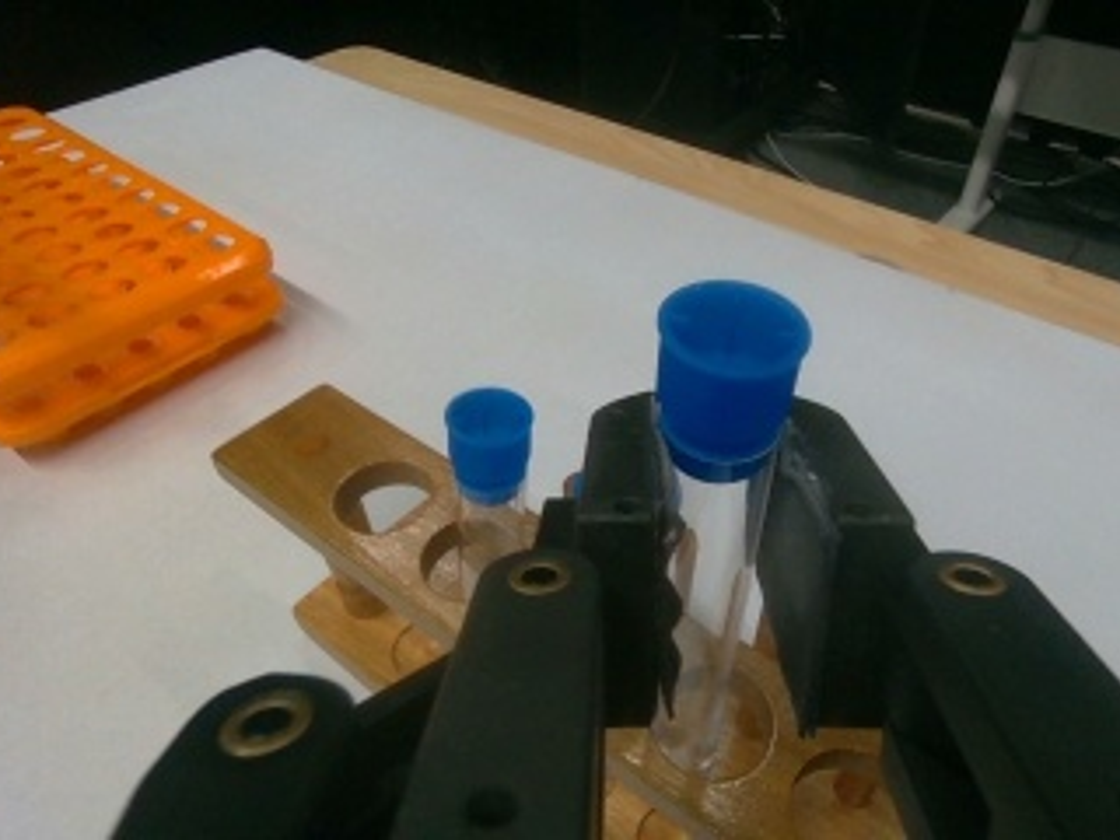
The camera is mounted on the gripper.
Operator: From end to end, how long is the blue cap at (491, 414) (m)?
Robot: Roughly 0.021 m.
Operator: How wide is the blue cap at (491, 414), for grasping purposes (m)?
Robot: Approximately 0.014 m.
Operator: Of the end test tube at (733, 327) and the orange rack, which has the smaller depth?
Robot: The end test tube.
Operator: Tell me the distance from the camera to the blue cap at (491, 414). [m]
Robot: Close to 0.144 m.
